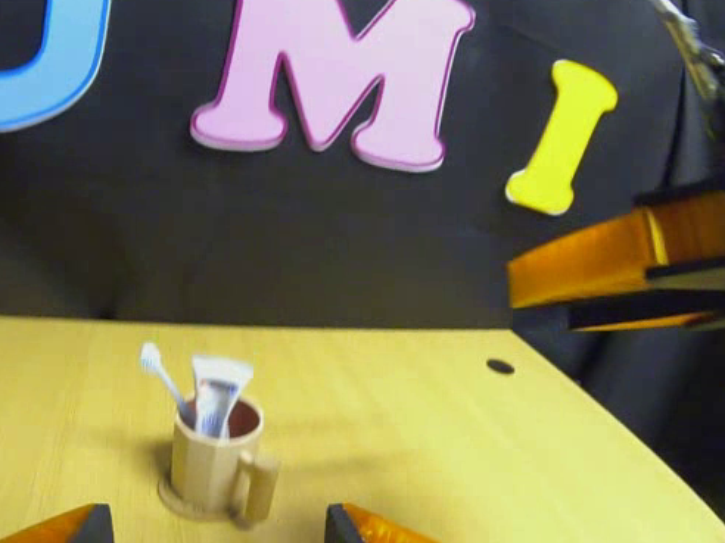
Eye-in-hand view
<question>Not the pixel distance, the real one: how far is the matching round coaster seen at (x=174, y=501) from point (x=454, y=384)?</question>
<answer>463mm</answer>
<question>Pick the nearer of the matching round coaster seen at (x=174, y=501) and point (x=454, y=384).</question>
<answer>the matching round coaster seen at (x=174, y=501)</answer>
<question>distance camera point (x=302, y=428)</question>
<answer>514mm</answer>
<question>How do point (x=124, y=134) and point (x=576, y=72) compare, which is closer to the camera?</question>
<answer>point (x=124, y=134)</answer>
<question>Is point (x=565, y=27) or point (x=159, y=55) the nearer one?</question>
<answer>point (x=159, y=55)</answer>
<question>Point (x=470, y=217) closer than 1000mm to the lens? (Y/N)</question>
<answer>Y</answer>
<question>If you measured straight from point (x=470, y=217) to point (x=124, y=134) with a ruler, what would you get?</question>
<answer>519mm</answer>
